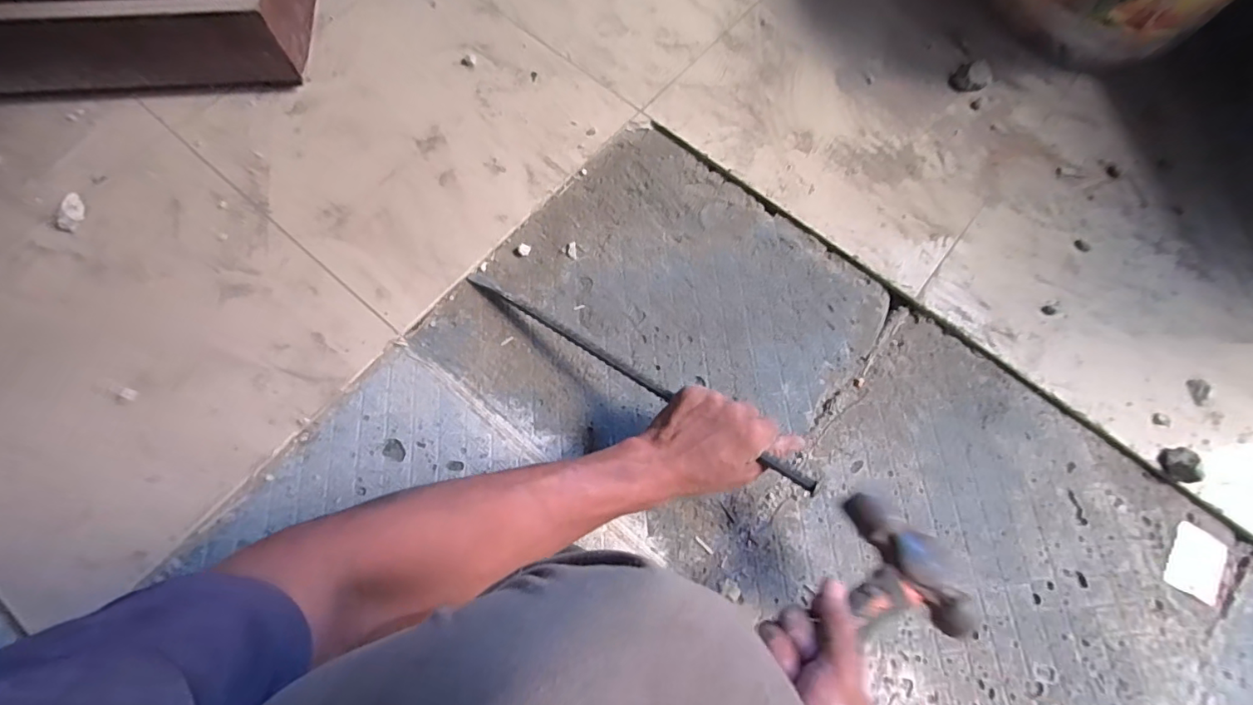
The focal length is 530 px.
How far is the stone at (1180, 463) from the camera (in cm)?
54.1
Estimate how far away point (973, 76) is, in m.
0.676
